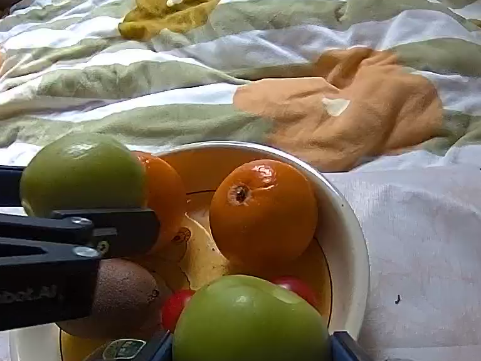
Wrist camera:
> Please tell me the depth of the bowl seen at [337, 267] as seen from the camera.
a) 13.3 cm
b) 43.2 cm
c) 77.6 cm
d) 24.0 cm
d) 24.0 cm
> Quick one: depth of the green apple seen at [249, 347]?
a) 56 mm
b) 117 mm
b) 117 mm
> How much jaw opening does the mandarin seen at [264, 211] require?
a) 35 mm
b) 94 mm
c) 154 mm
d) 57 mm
d) 57 mm
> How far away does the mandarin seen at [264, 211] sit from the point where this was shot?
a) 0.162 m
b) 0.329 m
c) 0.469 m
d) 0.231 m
d) 0.231 m
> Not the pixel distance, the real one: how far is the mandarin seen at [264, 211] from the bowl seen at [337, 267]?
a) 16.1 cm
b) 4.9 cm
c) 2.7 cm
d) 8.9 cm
b) 4.9 cm
